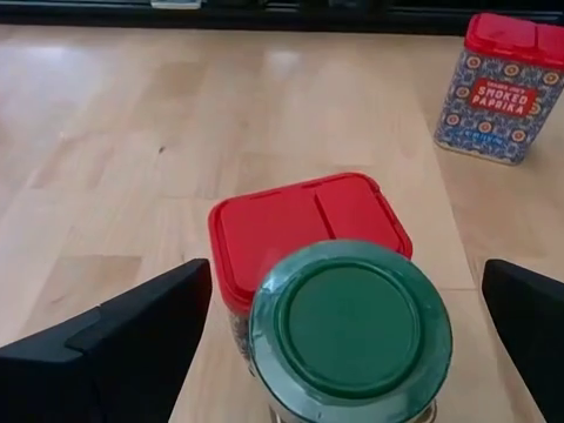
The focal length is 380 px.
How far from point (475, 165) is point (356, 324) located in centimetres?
22.9

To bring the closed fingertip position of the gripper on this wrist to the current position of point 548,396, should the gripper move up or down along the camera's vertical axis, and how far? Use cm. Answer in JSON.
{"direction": "down", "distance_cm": 2.0}

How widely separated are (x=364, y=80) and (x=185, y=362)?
1.001 feet

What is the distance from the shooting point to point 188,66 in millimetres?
359

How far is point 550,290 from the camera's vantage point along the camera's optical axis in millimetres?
78

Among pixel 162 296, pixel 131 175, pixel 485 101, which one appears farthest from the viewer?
pixel 131 175

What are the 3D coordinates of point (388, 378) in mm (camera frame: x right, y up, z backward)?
(20, -32, -71)

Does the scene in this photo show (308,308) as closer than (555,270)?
Yes

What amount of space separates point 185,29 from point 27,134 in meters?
0.191

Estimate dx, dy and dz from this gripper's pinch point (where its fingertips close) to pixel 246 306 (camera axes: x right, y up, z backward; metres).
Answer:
(-0.029, -0.008, -0.007)

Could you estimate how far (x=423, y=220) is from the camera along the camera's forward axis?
0.764 feet

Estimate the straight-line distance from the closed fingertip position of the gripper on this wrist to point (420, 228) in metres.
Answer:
0.138

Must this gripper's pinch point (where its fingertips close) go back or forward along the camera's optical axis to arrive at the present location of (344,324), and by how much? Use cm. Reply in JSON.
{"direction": "back", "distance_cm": 2.9}

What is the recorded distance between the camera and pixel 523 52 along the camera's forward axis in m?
0.211

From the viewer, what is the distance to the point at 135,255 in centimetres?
22.4

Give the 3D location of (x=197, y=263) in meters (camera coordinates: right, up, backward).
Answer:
(-0.022, -0.014, -0.102)

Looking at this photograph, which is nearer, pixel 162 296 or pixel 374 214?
pixel 162 296

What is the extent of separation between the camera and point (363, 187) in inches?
5.59

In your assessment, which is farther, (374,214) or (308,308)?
(374,214)

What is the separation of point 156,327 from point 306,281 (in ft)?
0.107

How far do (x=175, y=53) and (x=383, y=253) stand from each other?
351 mm

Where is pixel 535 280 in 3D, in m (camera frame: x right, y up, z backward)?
(0.059, -0.016, -0.084)

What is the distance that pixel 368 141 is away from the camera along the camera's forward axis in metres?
0.283

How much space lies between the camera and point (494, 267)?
98mm

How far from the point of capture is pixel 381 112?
306 mm

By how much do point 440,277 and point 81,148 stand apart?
261mm

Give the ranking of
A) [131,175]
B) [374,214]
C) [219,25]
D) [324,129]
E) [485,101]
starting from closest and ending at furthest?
[374,214], [485,101], [131,175], [324,129], [219,25]
